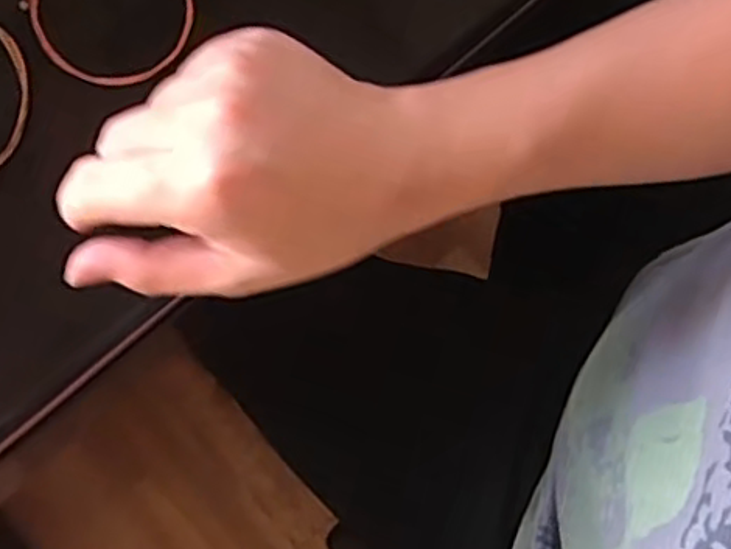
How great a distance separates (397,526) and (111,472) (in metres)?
0.549

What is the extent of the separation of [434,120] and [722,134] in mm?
128

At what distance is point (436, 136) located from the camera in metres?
0.303

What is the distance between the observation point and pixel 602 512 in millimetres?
386

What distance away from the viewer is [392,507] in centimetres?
62.4

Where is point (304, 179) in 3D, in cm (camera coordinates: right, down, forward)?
(-2.0, -3.1, 27.5)

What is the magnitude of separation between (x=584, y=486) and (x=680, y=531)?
11.2 cm

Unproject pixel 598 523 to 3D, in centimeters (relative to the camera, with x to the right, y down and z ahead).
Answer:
(10.2, 10.8, 39.1)

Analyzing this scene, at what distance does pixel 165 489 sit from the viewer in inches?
42.20

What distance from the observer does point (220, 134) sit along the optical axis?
0.262 meters

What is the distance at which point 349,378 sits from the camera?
0.634 meters

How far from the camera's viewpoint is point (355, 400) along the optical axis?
63.4cm

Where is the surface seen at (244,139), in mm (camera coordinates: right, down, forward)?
(-37, -42, 265)

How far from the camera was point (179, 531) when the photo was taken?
1.069 metres

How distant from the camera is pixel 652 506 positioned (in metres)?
0.329
